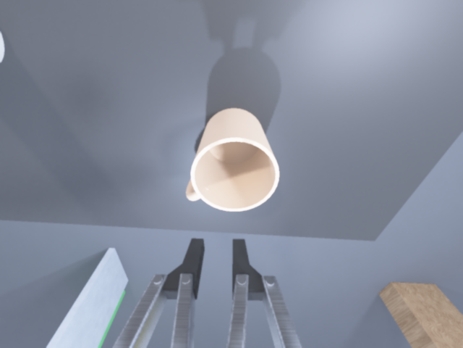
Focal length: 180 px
1. If the jaws kept going straight ahead, would they pass within 0.046 meters of the mug at pixel (233, 163)? (Y/N)
Y.
2. Need the left-right offset of pixel (3, 10) wrt the fingertips. Give it in m. No need to be exact.
0.23 meters to the left.
3. Lateral shift needed to align the end effector with pixel (264, 1), in m? No need to be exact.
0.04 meters to the right.
4. Are the gripper fingertips closer than 0.5 meters to pixel (226, 51)? (Y/N)
Y.
5. tcp to the mug at pixel (233, 163) along the approach axis, how far
Give it in m. No need to be exact.
Roughly 0.17 meters.
